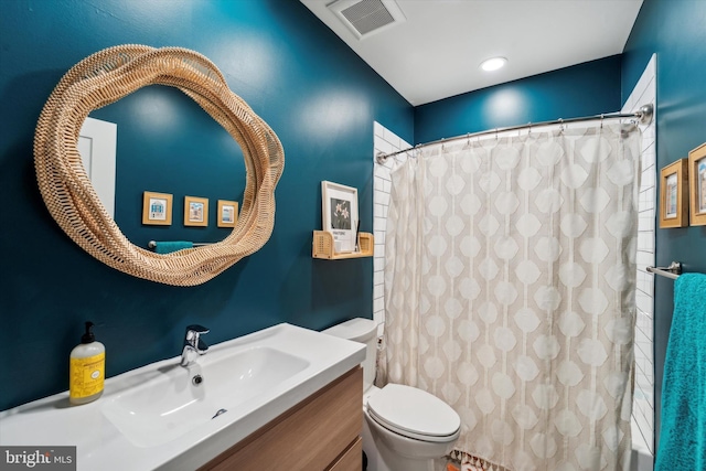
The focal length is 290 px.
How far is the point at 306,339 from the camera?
1169mm

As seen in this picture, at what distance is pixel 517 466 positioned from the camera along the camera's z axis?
4.70 feet

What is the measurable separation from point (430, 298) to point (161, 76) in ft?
5.18

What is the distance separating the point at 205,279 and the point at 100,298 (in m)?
0.27

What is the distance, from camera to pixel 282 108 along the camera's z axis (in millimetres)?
1356

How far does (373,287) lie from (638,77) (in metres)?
1.88

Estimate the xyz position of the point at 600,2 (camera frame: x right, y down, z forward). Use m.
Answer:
(1.23, -1.16, 1.43)

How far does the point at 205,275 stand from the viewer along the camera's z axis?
38.9 inches

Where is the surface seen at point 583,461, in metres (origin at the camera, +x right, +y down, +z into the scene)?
(1.05, 1.03, 1.31)

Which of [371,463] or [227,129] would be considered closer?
[227,129]

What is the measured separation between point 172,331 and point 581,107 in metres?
2.65

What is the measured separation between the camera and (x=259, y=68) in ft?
4.13

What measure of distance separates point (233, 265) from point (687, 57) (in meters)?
1.81

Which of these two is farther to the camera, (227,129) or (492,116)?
(492,116)

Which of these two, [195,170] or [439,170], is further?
[439,170]

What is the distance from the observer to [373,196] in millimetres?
2061

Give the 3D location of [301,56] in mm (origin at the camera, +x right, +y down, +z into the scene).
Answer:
(-263, -915, 1471)

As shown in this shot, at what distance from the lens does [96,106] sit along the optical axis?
748mm

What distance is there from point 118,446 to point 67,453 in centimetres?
8

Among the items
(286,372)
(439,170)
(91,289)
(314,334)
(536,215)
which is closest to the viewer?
(91,289)

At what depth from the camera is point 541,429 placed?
1.39m

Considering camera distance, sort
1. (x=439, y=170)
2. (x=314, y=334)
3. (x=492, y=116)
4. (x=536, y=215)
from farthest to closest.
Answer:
(x=492, y=116) > (x=439, y=170) > (x=536, y=215) > (x=314, y=334)

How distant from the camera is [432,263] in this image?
5.57 ft
